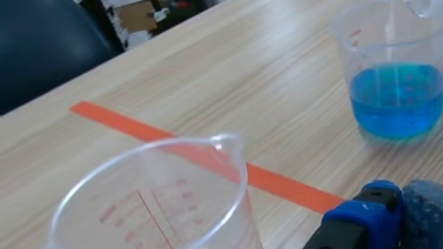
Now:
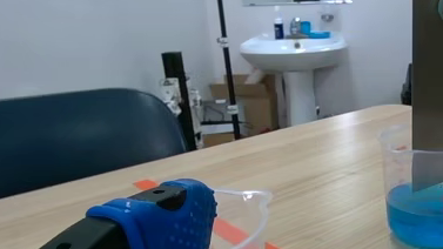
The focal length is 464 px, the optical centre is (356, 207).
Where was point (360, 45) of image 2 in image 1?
out of view
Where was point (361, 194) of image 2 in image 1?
[318, 81]
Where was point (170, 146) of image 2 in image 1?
[91, 48]
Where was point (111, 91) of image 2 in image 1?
out of view
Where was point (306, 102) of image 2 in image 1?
out of view
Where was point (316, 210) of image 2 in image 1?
[277, 110]
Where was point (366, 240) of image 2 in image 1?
[335, 137]
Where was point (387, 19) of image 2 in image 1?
out of view
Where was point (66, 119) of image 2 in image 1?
out of view
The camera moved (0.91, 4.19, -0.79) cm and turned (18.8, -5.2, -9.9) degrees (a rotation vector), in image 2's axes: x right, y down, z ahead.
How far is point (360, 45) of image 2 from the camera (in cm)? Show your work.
Match in image 1: out of view, so can't triangulate
Depth ≈ 237.5 cm
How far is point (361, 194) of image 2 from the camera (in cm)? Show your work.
Match in image 1: (318, 81)
Lens distortion: small
Corrected for the turn = (318, 81) rotated by (-18.8, 5.2, 9.9) degrees = (369, 235)
Shift in y = 235 - 194 = 41 px
Pixels from centre = 235 - 207 = 28 px
Depth = (focal length × move down - pixels from centre × move ahead) / shift = (464 × 4.19 - 28 × (-0.79)) / 41 = (1944.16 - (-22.12)) / 41 = 1966.28 / 41 = 48.0 cm
